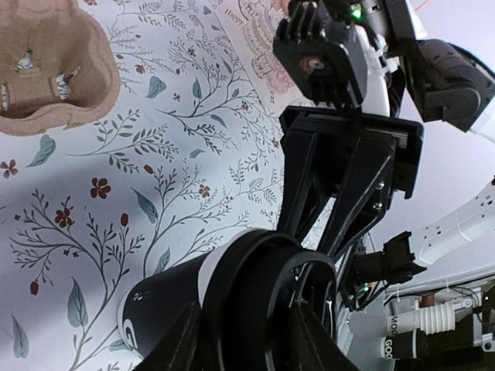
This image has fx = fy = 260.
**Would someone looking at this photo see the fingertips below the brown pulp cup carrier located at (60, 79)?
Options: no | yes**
yes

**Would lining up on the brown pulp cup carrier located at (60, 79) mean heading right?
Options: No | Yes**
No

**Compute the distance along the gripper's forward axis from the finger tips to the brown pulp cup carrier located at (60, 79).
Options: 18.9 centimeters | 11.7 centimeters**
11.7 centimeters

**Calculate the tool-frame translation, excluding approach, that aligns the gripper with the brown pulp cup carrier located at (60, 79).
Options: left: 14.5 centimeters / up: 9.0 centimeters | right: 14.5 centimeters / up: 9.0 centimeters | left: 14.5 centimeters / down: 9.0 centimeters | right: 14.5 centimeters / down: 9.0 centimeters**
left: 14.5 centimeters / up: 9.0 centimeters

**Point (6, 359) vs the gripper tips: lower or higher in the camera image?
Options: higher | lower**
lower

